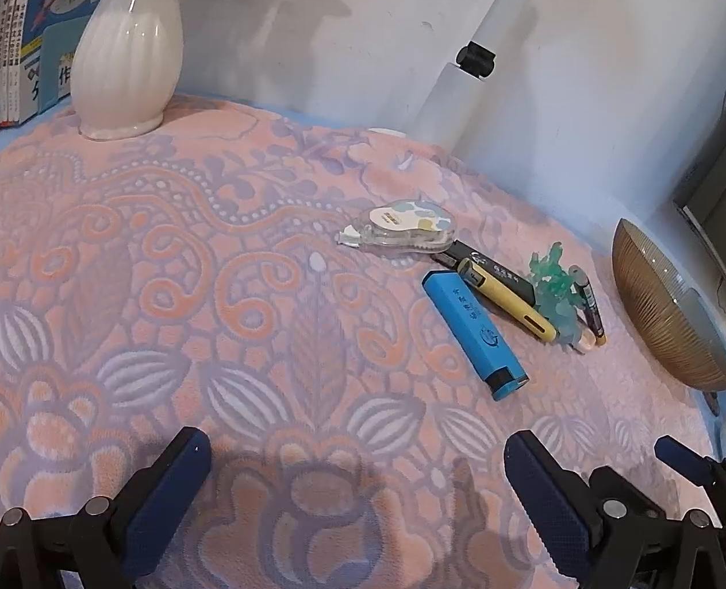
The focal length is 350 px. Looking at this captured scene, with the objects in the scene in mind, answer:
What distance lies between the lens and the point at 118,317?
0.117 m

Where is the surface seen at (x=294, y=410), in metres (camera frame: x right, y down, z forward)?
(-0.025, 0.042, 0.123)

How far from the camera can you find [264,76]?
0.337 meters

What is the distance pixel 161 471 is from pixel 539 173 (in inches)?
20.28

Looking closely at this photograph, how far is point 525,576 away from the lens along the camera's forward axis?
10.2 cm

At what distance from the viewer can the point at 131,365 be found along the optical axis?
0.352 feet

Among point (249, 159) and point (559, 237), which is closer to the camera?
point (249, 159)

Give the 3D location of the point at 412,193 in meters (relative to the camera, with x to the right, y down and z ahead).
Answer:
(0.037, -0.077, 0.258)

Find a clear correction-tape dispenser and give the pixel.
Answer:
(399, 226)

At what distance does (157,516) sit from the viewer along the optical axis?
2.41 inches

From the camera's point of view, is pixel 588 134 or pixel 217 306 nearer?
pixel 217 306

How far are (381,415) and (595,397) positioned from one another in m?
0.173

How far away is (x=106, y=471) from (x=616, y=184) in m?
0.636

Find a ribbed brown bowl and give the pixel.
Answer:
(657, 314)

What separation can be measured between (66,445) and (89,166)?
0.178 m

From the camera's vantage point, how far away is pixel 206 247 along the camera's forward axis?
160mm

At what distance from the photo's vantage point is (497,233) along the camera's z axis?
29.2 cm

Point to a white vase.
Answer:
(128, 44)

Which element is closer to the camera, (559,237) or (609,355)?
(609,355)

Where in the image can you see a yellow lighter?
[507, 297]

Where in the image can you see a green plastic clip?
(554, 286)

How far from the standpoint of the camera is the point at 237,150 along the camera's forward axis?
9.02 inches

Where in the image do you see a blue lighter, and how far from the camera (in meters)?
(473, 333), 0.177 meters
